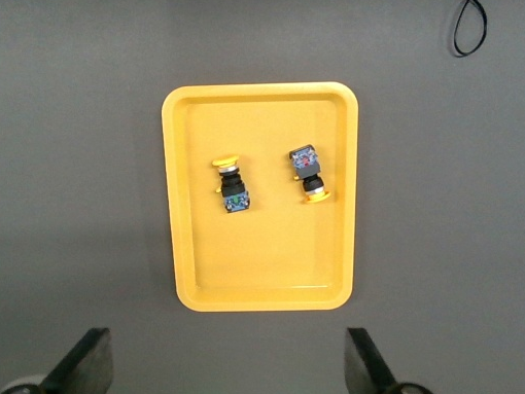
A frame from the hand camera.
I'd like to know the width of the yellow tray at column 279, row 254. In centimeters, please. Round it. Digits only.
26
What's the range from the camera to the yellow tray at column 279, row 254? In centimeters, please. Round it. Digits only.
62
